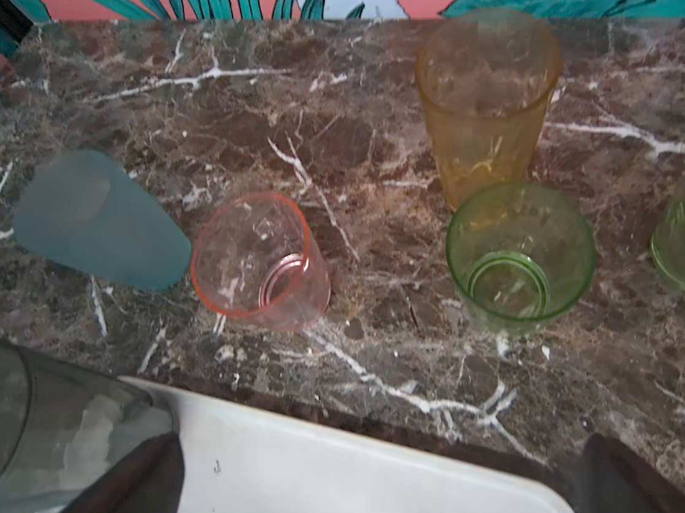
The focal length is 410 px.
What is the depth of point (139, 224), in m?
0.325
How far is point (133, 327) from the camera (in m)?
0.377
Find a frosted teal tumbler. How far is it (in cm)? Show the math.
Pixel: (90, 220)
Endpoints: (89, 273), (127, 174)
Apparent size = sqrt((127 - 89)^2 + (273 - 174)^2) = 106 px
Physical size: about 7.7 cm
Depth = focal length * physical size / apparent size = 410 * 7.7 / 106 = 29.8 cm
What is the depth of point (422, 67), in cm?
25.3
